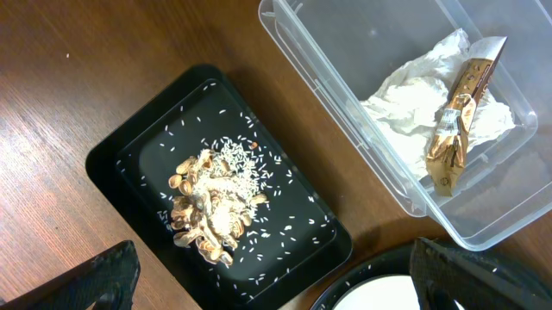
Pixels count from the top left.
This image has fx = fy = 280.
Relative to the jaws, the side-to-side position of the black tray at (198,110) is 9 cm left.
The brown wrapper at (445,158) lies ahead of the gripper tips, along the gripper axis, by 20 cm.
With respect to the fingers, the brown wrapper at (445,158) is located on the right.
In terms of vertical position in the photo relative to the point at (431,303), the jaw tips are further up.
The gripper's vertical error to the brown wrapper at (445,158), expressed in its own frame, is 6 cm down.
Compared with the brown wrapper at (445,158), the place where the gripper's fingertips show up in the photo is lower.
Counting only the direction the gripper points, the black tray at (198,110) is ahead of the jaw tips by 25 cm.
